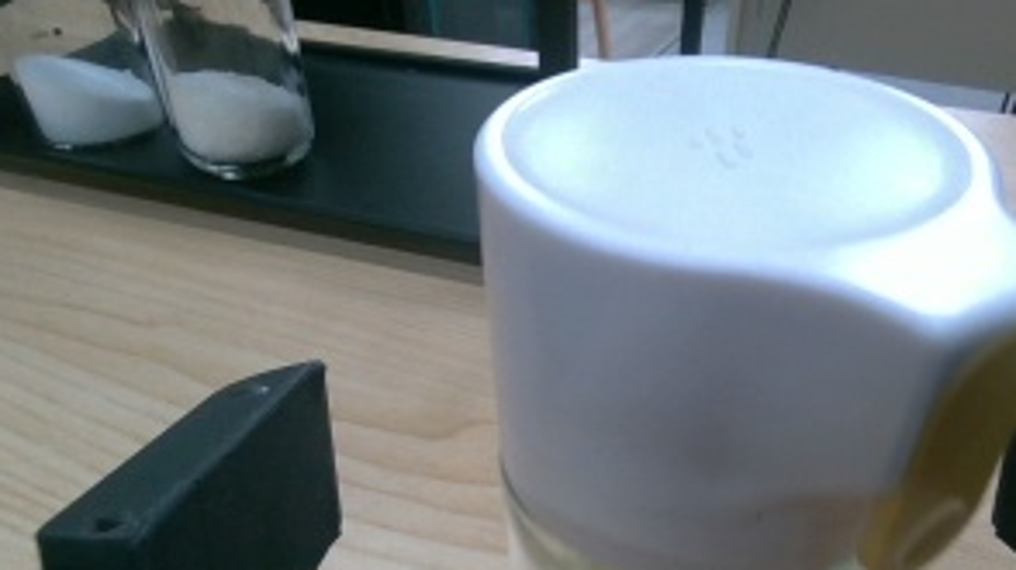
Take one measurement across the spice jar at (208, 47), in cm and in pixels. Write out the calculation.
Real span ≈ 5.9 cm
Opposite edges: (153, 65), (291, 21)
Span in pixels = √((291 − 153)² + (65 − 21)²) = 145 px
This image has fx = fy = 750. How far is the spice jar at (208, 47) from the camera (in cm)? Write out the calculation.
Distance = focal length × real span / span in pixels = 750 × 5.9 / 145 = 30.5 cm
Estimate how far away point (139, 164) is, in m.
0.343
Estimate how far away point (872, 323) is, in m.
0.062
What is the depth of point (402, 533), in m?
0.200
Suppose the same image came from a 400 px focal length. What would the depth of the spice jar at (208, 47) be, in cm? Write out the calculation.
Distance = focal length × real span / span in pixels = 400 × 5.9 / 145 = 16.3 cm
